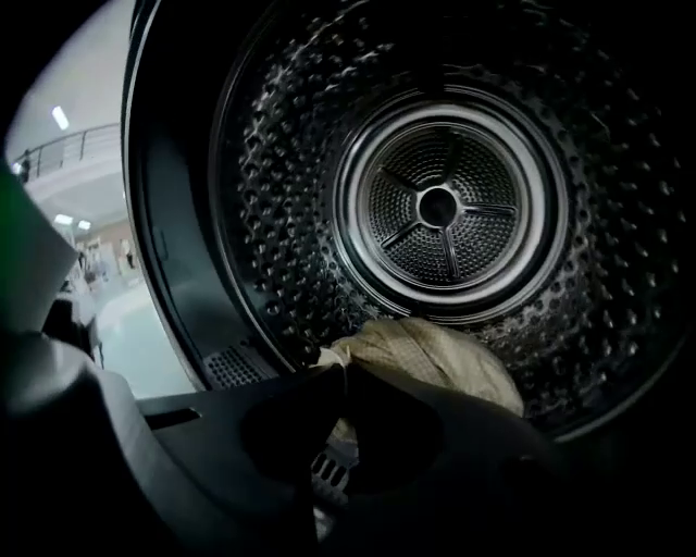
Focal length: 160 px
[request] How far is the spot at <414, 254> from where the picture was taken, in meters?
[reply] 0.425 meters
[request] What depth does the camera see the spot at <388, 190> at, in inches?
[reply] 15.7 inches
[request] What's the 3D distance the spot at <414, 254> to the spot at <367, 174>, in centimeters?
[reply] 25.1 centimeters
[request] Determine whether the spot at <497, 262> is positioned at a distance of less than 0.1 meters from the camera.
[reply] no
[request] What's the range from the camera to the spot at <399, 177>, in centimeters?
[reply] 37.3 centimeters
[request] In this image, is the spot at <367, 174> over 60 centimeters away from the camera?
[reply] no
